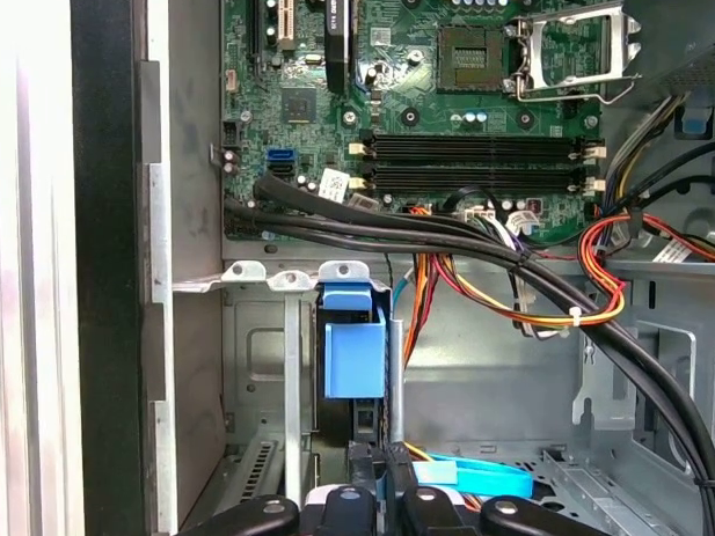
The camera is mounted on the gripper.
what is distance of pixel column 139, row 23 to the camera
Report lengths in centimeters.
~14.0 centimeters
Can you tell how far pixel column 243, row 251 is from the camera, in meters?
~0.300 meters
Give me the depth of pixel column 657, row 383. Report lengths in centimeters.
~20.7 centimeters
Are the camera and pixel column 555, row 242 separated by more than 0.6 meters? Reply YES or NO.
NO
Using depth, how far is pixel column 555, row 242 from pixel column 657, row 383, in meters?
~0.113 meters
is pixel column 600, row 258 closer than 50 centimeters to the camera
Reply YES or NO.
YES
